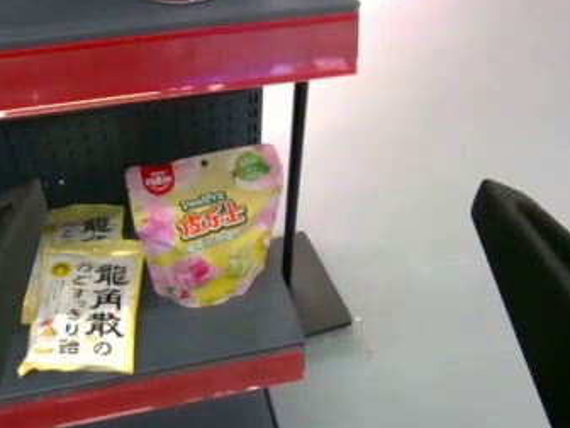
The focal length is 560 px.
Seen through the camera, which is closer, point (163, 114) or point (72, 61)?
point (72, 61)

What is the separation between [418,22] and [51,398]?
2.22 m

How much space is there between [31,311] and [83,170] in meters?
0.21

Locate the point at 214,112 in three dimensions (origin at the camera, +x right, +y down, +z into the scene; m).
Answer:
(-0.099, -0.141, 0.782)

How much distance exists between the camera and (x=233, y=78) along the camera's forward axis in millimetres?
365

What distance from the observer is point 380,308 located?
54.49 inches

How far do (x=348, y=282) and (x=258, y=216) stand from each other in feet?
2.67

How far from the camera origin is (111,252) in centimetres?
73.0

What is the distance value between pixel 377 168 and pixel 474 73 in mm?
704

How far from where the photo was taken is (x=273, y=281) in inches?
29.56

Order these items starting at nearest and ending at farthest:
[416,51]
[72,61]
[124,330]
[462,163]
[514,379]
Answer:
[72,61] < [124,330] < [514,379] < [462,163] < [416,51]

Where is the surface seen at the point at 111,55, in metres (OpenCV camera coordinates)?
(-0.106, -0.097, 0.334)

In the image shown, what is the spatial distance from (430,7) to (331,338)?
1771 millimetres

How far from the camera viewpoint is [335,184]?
5.554 ft

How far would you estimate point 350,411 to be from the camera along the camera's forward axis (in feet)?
3.85

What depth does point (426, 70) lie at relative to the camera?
7.128 feet

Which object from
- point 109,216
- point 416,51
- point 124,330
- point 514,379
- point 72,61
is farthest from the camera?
point 416,51

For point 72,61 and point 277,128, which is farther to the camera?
point 277,128

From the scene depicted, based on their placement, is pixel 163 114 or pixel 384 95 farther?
pixel 384 95

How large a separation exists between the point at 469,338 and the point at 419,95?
1.00m

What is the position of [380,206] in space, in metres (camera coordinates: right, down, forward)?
(0.270, -0.020, 1.646)

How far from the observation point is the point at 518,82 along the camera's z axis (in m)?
2.18

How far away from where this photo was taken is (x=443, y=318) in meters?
1.38
